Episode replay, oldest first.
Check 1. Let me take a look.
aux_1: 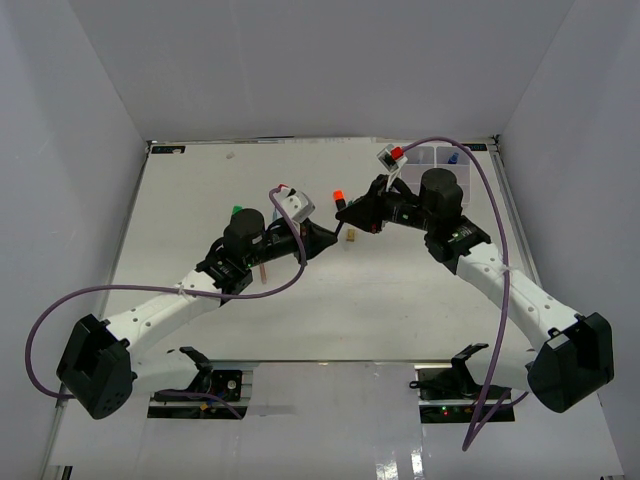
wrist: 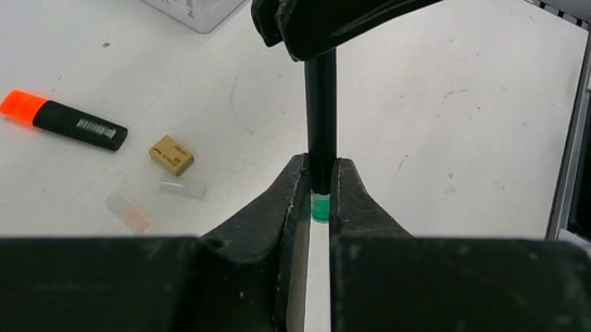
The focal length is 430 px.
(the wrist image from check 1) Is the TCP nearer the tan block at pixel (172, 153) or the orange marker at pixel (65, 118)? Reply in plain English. the tan block
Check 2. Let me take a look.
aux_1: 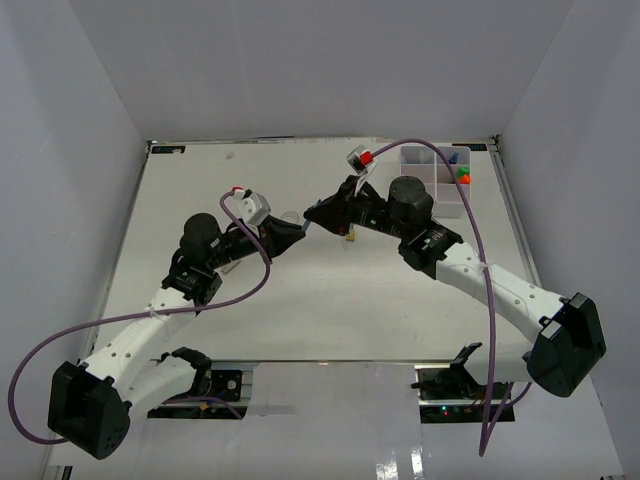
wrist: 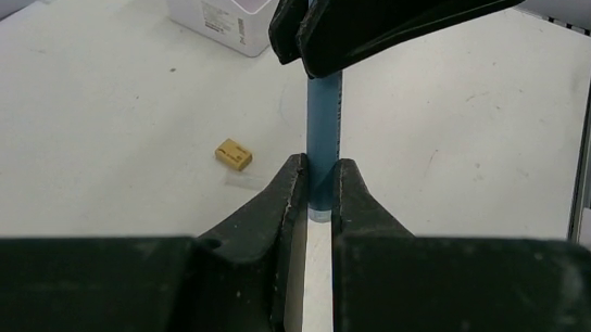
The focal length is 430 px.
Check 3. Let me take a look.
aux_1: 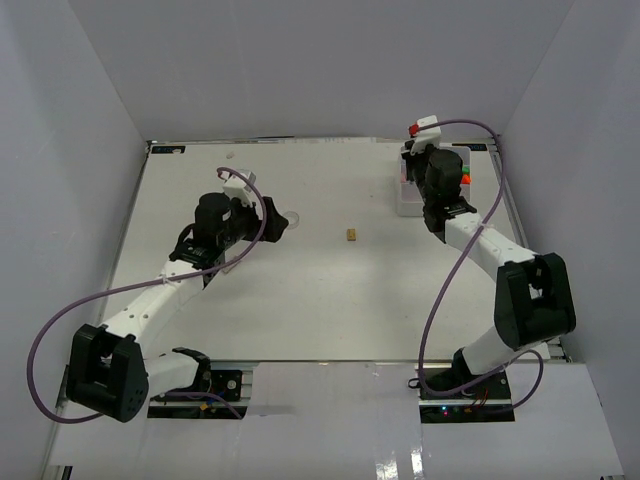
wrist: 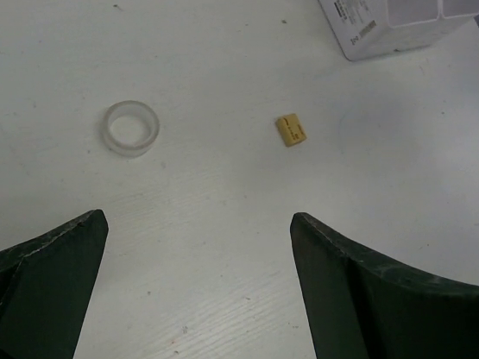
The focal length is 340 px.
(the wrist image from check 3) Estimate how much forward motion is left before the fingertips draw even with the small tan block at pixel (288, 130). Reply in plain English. Something like 19.7 cm.
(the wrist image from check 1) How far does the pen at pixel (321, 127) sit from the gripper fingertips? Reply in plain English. About 2.1 cm straight-line.
